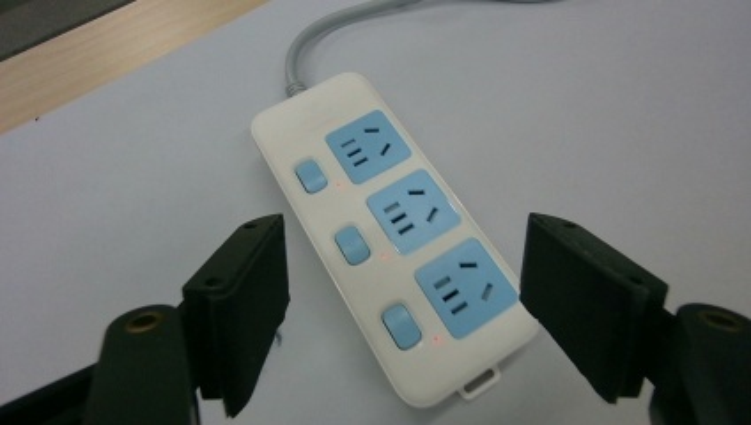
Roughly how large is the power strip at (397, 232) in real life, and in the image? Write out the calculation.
Physical size ≈ 17.6 cm
Endpoints: (316, 88), (486, 388)
Size in pixels = √((486 − 316)² + (388 − 88)²) = 345 px
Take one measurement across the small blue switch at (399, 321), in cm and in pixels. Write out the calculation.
Physical size ≈ 1.8 cm
Endpoints: (391, 306), (412, 345)
Size in pixels = √((412 − 391)² + (345 − 306)²) = 44 px
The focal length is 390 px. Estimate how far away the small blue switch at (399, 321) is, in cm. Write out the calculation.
Distance from the camera = focal length × physical size ÷ size in pixels = 390 × 1.8 ÷ 44 = 16.0 cm
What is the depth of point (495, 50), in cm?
26.1
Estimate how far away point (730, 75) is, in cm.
25.4
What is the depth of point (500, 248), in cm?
20.6
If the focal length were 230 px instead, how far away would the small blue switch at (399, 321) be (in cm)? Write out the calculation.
Distance from the camera = focal length × physical size ÷ size in pixels = 230 × 1.8 ÷ 44 = 9.4 cm
